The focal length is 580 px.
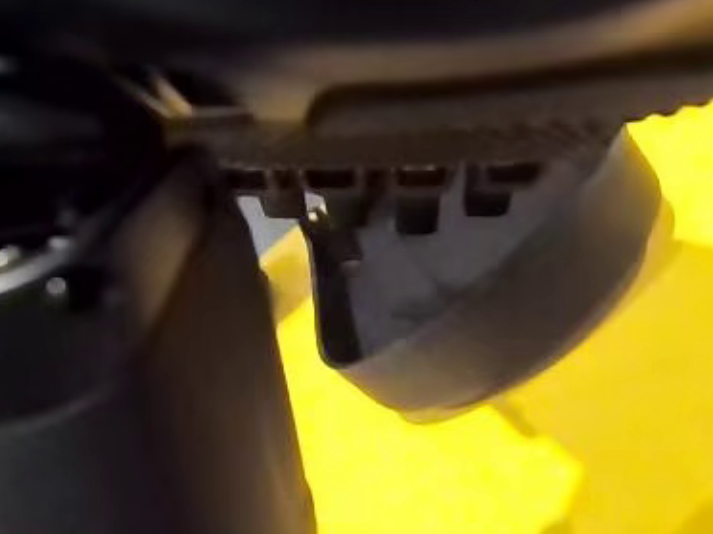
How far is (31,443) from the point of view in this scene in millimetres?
47

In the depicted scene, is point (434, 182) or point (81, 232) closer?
point (81, 232)

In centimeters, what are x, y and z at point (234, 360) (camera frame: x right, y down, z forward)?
(-1.4, 1.1, 6.6)

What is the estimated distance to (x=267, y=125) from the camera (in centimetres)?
6.5

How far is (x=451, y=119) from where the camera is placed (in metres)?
0.066

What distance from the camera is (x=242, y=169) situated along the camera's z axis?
2.99 inches

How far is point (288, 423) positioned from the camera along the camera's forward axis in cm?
8.1

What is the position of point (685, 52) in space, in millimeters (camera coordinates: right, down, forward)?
(32, -21, 57)

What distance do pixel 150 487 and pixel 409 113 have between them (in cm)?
4.6

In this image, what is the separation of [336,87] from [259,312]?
0.032 metres

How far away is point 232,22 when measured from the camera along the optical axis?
5.0 centimetres

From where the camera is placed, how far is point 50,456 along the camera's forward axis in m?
0.047

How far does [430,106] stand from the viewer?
2.46 inches

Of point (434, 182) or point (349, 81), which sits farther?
point (434, 182)

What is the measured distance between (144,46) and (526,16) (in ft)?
0.112

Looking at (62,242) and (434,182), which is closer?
(62,242)

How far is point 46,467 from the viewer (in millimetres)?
48

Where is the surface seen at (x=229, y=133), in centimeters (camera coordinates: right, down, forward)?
(-1.5, -1.5, 6.6)

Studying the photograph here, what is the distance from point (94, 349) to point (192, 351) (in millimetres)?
11

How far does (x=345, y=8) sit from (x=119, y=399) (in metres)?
0.039

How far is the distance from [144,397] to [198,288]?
0.014 meters
